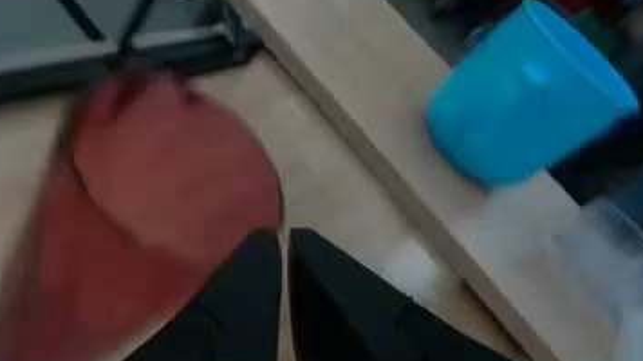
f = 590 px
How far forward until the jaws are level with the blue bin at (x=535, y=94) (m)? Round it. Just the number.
0.21
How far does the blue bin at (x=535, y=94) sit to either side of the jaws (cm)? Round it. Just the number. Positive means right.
15
